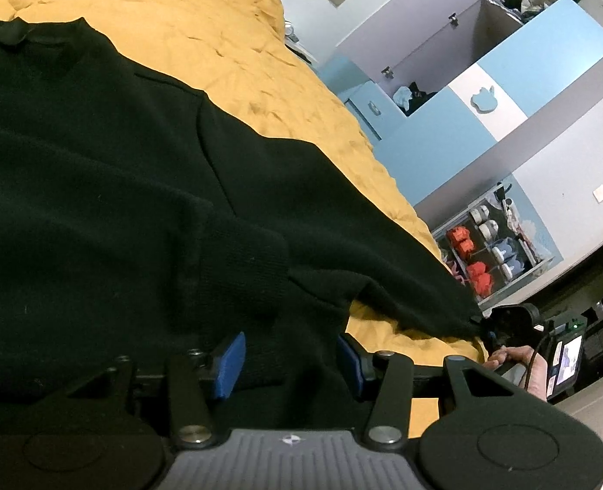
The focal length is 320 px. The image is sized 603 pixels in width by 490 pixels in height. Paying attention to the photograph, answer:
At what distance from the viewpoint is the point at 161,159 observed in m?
0.21

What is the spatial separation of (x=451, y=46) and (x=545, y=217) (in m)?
1.17

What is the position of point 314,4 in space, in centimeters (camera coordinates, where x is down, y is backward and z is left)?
(-142.0, -156.5, -9.4)

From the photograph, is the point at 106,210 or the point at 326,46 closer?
the point at 106,210

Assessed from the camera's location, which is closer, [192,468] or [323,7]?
[192,468]

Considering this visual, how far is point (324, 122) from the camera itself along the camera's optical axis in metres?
0.59

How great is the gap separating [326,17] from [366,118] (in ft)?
2.35

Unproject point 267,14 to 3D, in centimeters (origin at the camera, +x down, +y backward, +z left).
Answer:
(-93.8, -109.4, 12.4)

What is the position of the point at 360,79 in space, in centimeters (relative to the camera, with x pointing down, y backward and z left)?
(-98.4, -176.7, -35.8)

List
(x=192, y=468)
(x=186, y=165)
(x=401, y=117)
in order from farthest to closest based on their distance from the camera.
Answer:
(x=401, y=117), (x=186, y=165), (x=192, y=468)

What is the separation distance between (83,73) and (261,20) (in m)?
1.11

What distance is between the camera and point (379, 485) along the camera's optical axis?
0.157 ft

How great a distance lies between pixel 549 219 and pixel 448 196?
68.8 centimetres

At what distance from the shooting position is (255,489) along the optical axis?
46mm

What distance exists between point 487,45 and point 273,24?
4.982 feet

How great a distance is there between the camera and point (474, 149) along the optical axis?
1.37 m

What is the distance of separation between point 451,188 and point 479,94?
1.686 ft

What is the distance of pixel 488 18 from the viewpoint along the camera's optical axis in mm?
1413

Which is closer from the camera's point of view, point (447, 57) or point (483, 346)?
point (483, 346)

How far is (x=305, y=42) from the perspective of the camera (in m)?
1.78

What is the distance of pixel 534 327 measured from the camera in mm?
371

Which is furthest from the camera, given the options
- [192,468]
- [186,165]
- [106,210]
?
[186,165]

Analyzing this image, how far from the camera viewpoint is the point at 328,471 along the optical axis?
0.05 metres
